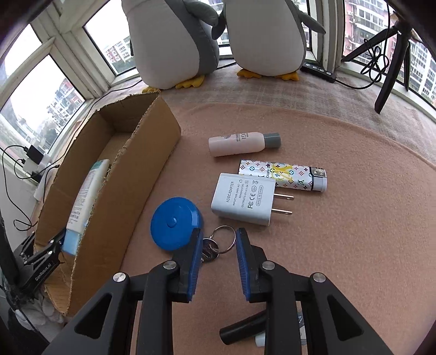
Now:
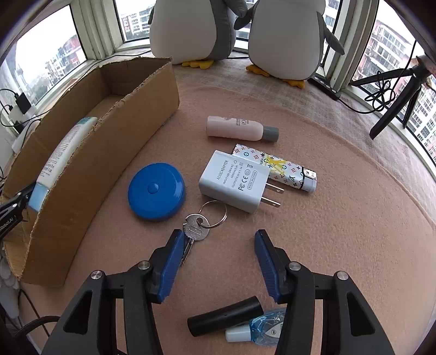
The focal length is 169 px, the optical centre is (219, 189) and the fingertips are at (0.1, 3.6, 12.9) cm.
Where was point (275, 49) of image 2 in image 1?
[257, 48]
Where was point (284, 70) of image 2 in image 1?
[274, 67]
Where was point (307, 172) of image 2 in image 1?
[315, 171]
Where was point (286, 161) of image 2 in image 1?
[292, 165]
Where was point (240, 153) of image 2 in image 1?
[246, 169]
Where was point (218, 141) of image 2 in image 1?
[225, 159]
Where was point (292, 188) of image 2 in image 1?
[303, 191]
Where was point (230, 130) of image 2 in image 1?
[232, 148]
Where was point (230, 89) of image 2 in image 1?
[226, 102]
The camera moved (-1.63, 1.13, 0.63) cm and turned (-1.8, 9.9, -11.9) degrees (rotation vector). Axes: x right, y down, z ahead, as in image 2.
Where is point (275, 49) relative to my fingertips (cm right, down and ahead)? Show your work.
Match in image 1: (257, 48)
Lens distortion: too large to triangulate
Depth by eye ≈ 17.6 cm
Right of the camera ≈ 8.4 cm
Down from the camera ≈ -21.0 cm
Offset = (right, down, depth) - fingertips = (8.4, -21.0, 17.6) - (0.1, 3.6, 12.9) = (8.3, -24.6, 4.7) cm
Would the fingertips close on that exact spot? no
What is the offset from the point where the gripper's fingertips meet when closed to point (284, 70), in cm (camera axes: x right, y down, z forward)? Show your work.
Match in image 1: (274, 67)
Lens distortion: significant, but it mostly cancels in the depth
Without the rotation = (274, 67) rotated by (1.8, -9.9, 11.9) degrees = (268, 76)
Disparity in x = 268 - 284 = -16 px
Pixels from centre = 268 - 219 = 49 px
Depth = (focal length × move right - pixels from centre × move ahead) / disparity = (169 × (-1.63) - 49 × 0.63) / (-16) = (-275.47 - 30.87) / (-16) = -306.34 / (-16) = 19.1 cm
Right of the camera ≈ 9.8 cm
Down from the camera ≈ -17.7 cm
Offset = (right, down, depth) - fingertips = (9.8, -17.7, 19.1) - (0.1, 3.6, 12.9) = (9.7, -21.3, 6.2) cm
Would the fingertips close on that exact spot? no
